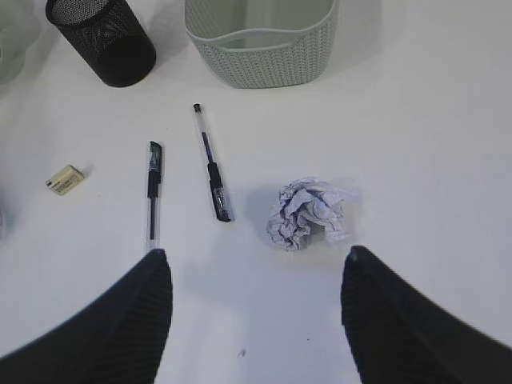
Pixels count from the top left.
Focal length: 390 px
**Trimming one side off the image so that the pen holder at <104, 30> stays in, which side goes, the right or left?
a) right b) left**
a

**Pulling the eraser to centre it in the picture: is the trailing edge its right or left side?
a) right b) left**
b

